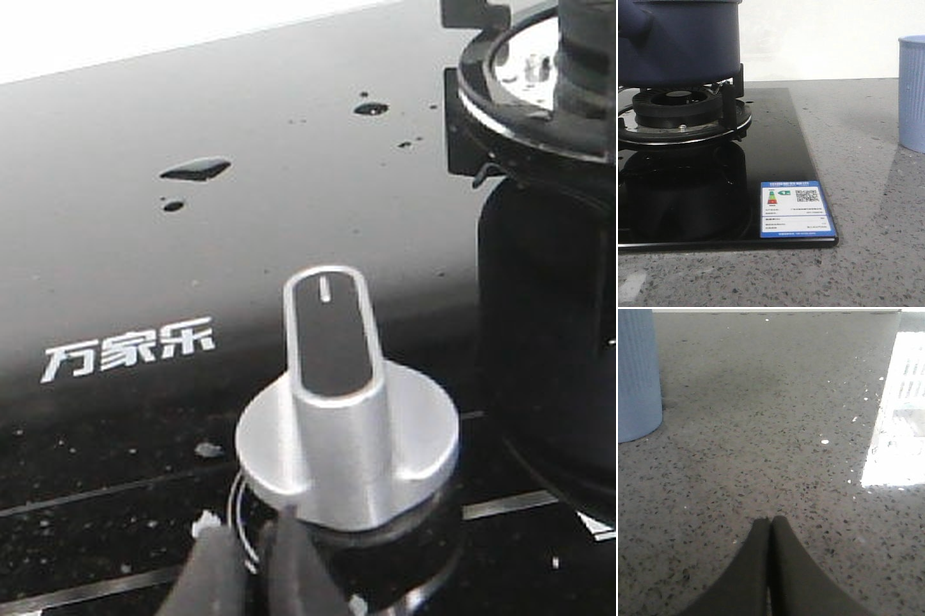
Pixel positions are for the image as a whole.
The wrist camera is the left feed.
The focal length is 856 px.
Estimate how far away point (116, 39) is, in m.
0.546
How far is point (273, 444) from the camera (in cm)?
15.6
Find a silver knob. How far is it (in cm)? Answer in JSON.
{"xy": [342, 420], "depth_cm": 13.7}
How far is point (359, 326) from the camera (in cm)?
14.9
